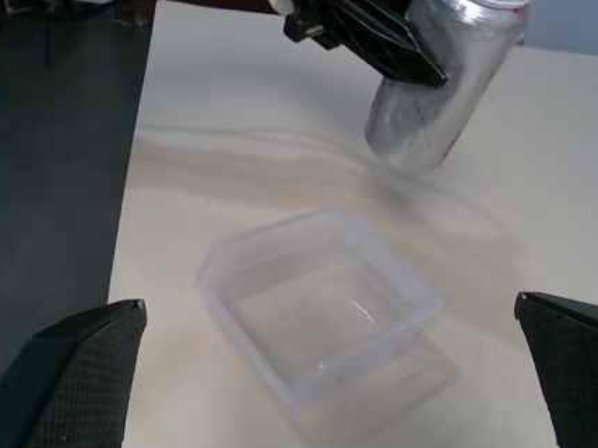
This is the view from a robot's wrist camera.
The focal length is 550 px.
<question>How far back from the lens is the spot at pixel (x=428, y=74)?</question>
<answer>Approx. 302 millimetres</answer>
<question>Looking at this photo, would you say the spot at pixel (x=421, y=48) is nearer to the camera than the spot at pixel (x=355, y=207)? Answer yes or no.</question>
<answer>Yes</answer>
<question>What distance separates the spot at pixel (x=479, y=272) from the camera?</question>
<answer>Approx. 401 millimetres</answer>
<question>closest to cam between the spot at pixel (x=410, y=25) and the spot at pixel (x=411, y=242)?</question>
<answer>The spot at pixel (x=410, y=25)</answer>
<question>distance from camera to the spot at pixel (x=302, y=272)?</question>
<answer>Approx. 368 millimetres</answer>
